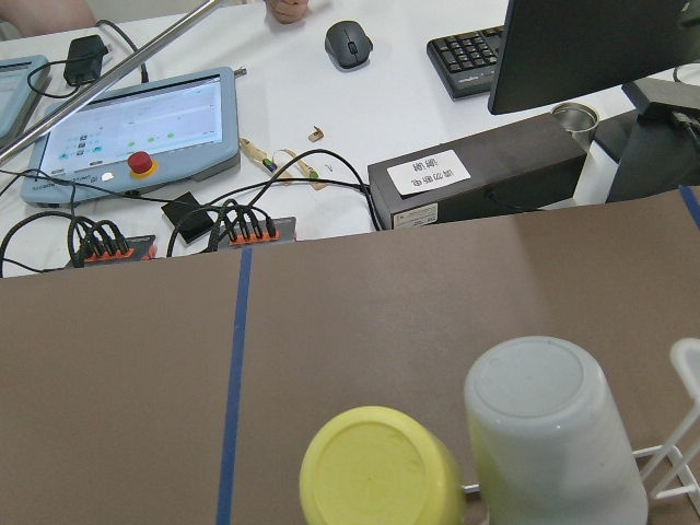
foreground pick, the point at (x=316, y=155) vs the point at (x=615, y=474) ... The point at (x=615, y=474)
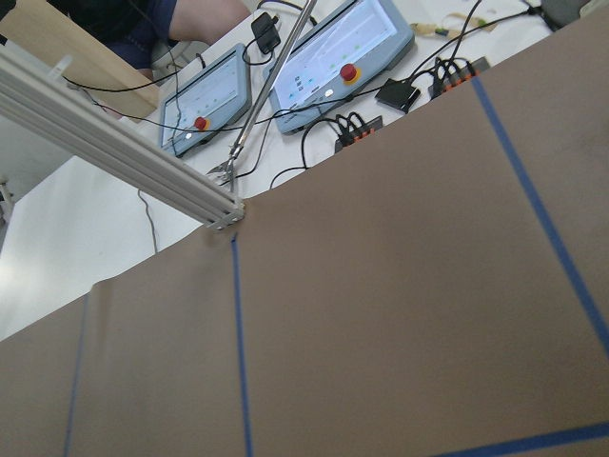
foreground pick, the point at (x=591, y=57) vs the point at (x=156, y=151) ... The point at (x=591, y=57)
